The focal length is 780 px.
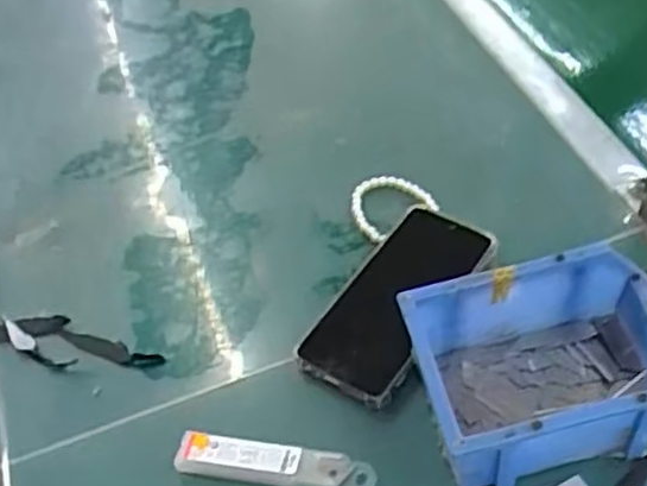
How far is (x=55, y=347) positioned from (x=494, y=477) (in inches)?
13.06

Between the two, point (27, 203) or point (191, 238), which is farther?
point (27, 203)

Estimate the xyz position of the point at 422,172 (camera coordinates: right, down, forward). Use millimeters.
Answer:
(98, -69, 776)

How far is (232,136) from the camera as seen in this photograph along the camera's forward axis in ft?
2.31

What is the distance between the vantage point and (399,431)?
1.640 feet

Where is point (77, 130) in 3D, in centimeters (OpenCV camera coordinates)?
(-22.4, -10.2, 75.8)

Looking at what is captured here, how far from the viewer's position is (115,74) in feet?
2.48

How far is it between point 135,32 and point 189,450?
0.52 meters

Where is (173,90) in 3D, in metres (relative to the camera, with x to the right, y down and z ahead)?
(-0.138, -0.140, 0.763)

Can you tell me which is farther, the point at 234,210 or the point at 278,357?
the point at 234,210

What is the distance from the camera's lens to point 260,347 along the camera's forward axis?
0.56 m

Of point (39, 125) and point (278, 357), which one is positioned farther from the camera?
point (39, 125)

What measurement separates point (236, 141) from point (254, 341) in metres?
0.21

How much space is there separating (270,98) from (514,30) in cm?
24.2

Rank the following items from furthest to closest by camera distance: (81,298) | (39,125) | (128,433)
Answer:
(39,125), (81,298), (128,433)

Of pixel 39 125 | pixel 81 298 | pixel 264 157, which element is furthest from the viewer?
pixel 39 125

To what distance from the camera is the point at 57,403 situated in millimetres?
559

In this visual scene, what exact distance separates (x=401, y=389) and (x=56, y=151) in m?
0.41

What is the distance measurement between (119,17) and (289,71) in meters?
0.22

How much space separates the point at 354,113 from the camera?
0.79 metres

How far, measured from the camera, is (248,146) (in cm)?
69.6

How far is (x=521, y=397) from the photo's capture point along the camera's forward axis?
50.0 centimetres

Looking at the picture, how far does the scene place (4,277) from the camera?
640 millimetres
